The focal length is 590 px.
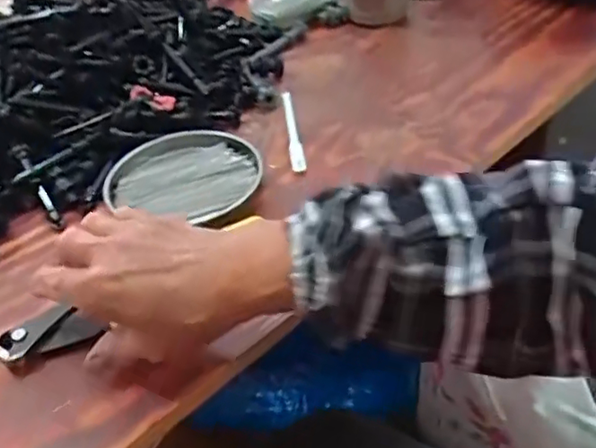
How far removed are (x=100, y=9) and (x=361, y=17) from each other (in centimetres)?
31.7

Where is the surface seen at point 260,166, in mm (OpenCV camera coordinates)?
(-33, -51, 524)

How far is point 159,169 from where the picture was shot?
0.533m

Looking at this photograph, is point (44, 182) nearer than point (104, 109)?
Yes

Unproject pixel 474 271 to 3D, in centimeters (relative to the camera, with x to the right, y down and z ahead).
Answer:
(8.6, 2.3, 28.8)

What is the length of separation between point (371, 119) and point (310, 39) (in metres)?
0.207

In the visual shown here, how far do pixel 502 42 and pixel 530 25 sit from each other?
57 mm

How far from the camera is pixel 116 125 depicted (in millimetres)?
553

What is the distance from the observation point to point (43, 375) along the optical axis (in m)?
0.384

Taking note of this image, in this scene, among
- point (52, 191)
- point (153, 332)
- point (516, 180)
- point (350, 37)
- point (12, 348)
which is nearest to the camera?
point (516, 180)

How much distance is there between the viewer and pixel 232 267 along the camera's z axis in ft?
1.045

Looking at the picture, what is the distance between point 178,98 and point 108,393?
0.328m

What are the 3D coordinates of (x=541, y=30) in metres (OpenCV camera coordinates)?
(0.292, -0.231, 0.705)

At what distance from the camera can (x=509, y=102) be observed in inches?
22.84

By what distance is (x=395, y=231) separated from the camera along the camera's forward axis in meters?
0.292

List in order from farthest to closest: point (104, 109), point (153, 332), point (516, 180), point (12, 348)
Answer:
point (104, 109)
point (12, 348)
point (153, 332)
point (516, 180)

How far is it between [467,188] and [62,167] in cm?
36.2

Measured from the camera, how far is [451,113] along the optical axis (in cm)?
56.8

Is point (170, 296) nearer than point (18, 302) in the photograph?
Yes

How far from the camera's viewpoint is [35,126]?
21.33 inches

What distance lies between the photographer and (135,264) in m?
0.324

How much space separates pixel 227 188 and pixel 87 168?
5.12 inches
